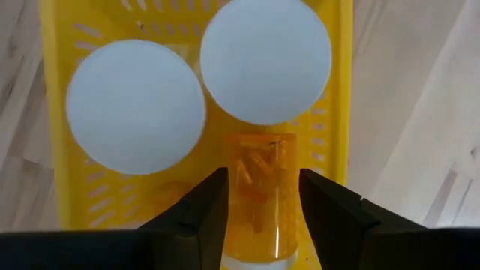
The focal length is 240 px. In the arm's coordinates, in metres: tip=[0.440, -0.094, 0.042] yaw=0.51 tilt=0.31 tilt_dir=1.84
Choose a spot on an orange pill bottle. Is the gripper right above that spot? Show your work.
Orange pill bottle: pixel (262, 196)
Spot straight below the gripper: (267, 177)
Gap right in the picture ~ -0.002 m
Gap up in the picture ~ -0.008 m
Picture right, in the arm's axes = (cos(yaw), sin(yaw)) = (cos(0.51), sin(0.51)) = (0.873, 0.488)
Picture up, in the arm's axes = (-sin(yaw), cos(yaw)) = (-0.488, 0.873)
Move = gap right * picture right + gap up * picture up = -0.002 * (0.873, 0.488) + (-0.008) * (-0.488, 0.873) = (0.002, -0.008) m
Target = tip + move = (0.440, -0.094) + (0.002, -0.008) = (0.442, -0.102) m
Length of the move = sqrt(0.002**2 + (-0.008)**2) = 0.008 m
Lined up (within 0.02 m)? 0.008 < 0.02, so yes
